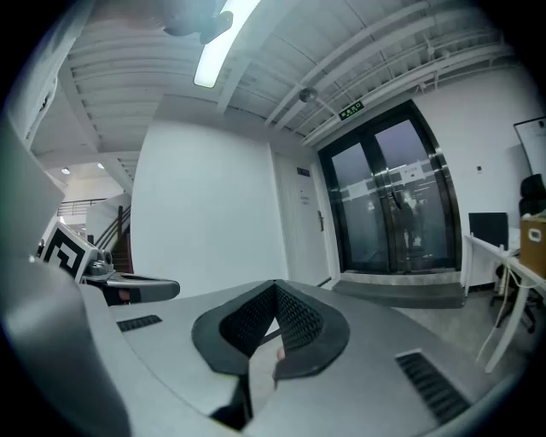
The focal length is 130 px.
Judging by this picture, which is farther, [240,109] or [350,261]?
[350,261]

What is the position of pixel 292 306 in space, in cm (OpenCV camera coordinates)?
(1.2, 6.4, 8.2)

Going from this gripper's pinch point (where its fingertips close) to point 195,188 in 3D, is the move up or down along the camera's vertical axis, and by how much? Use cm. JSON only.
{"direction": "up", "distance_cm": 31.1}

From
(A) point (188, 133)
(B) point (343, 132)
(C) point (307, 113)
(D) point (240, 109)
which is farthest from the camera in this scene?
(B) point (343, 132)

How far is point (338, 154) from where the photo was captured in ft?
6.947

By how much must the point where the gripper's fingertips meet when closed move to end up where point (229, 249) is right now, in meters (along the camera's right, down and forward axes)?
(-0.400, 0.221, 0.967)

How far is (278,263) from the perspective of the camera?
1.368 meters

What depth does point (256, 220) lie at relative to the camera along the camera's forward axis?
129.2 cm

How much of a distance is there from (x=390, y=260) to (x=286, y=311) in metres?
2.303

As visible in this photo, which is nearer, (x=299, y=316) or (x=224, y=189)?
(x=299, y=316)

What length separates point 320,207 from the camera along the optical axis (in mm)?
2069

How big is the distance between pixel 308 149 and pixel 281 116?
2.603 ft

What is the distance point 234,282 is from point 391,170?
8.035ft

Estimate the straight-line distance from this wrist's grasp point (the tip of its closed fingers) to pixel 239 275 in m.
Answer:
1.130

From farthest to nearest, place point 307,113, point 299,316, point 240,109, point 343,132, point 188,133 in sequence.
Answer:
1. point 343,132
2. point 307,113
3. point 240,109
4. point 188,133
5. point 299,316

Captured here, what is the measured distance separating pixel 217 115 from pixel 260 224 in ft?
4.537

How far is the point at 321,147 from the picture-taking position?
2267 millimetres

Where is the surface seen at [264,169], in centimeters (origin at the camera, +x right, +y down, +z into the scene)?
(-12.6, -58.7, 147.7)

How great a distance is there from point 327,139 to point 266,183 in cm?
170.1

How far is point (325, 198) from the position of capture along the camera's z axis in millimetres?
2132

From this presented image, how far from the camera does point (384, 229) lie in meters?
1.591

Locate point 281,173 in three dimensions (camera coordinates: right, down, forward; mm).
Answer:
(88, -606, 1680)

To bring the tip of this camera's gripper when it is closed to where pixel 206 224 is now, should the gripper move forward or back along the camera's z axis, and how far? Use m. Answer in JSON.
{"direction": "forward", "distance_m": 0.892}

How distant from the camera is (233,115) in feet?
4.367

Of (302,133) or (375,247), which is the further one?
(302,133)

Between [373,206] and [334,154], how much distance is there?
119.1cm

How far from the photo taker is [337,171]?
218.4cm
